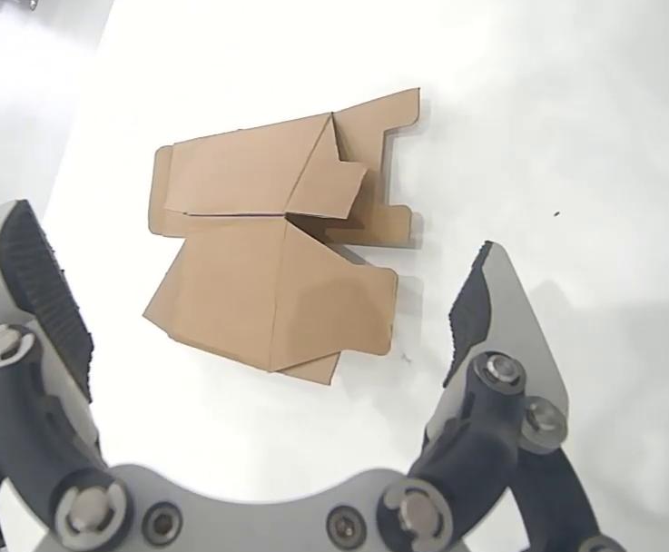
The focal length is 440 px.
line length the carton at pixel 270,245 to the point at 91,136 - 336 millimeters
the point at 447,197 to the point at 7,131 dist - 2984 millimeters
closer: the point at 440,152 or the point at 7,131 - The point at 440,152
distance camera to the point at 280,306 - 223 millimeters
camera-to-carton at pixel 270,245 distance - 227 millimeters
the point at 447,197 distance from lens - 222 millimeters
the point at 388,103 distance from lens - 230 millimeters
the point at 91,136 camera depth - 428 millimeters
